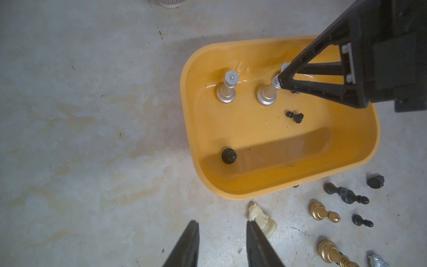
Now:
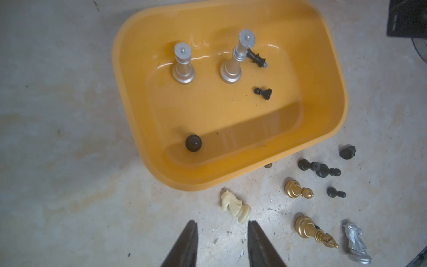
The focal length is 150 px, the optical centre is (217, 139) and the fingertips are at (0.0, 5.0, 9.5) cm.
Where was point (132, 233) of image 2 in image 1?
[167, 231]
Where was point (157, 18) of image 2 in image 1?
[214, 51]
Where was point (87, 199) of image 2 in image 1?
[135, 194]
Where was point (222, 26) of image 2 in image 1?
[264, 57]
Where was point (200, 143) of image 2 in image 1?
[235, 157]
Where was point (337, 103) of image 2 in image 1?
[368, 132]
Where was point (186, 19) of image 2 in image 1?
[237, 52]
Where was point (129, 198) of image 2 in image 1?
[168, 199]
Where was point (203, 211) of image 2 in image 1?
[231, 220]
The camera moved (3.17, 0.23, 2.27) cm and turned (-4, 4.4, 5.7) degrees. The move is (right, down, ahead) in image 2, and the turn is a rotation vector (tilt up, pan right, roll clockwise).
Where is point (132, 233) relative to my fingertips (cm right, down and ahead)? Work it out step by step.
Same point in image 1: (167, 231)
Lens distortion: small
Without the rotation = (167, 231) rotated by (4, -4.4, -5.7) degrees = (165, 224)
Shift in x = 165 - 132 = 33 px
Pixels from centre = 165 - 217 = -52 px
Depth = (focal length * move right - pixels from centre * move ahead) / shift = (150 * 3.17 - (-52) * 2.27) / 33 = (475.5 - (-118.04)) / 33 = 593.54 / 33 = 18.0 cm
Right of the camera ≈ -10.3 cm
Down from the camera ≈ 10.6 cm
From the fingertips = (right, down, depth) - fingertips = (-10.3, 10.6, 18.0) - (0.0, 5.0, 9.5) = (-10.3, 5.6, 8.5) cm
If I closed now, would that point be between the fingertips? no
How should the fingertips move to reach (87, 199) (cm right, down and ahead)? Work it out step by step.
Same point in image 1: (135, 194)
Lens distortion: small
Without the rotation = (135, 194) rotated by (4, -4.4, -5.7) degrees = (127, 193)
Shift in x = 127 - 87 = 40 px
Pixels from centre = 127 - 217 = -90 px
Depth = (focal length * move right - pixels from centre * move ahead) / shift = (150 * 3.17 - (-90) * 2.27) / 40 = (475.5 - (-204.3)) / 40 = 679.8 / 40 = 17.0 cm
Right of the camera ≈ -14.9 cm
Down from the camera ≈ 6.3 cm
From the fingertips = (right, down, depth) - fingertips = (-14.9, 6.3, 17.0) - (0.0, 5.0, 9.5) = (-14.9, 1.3, 7.5) cm
If I closed now, would that point be between the fingertips? no
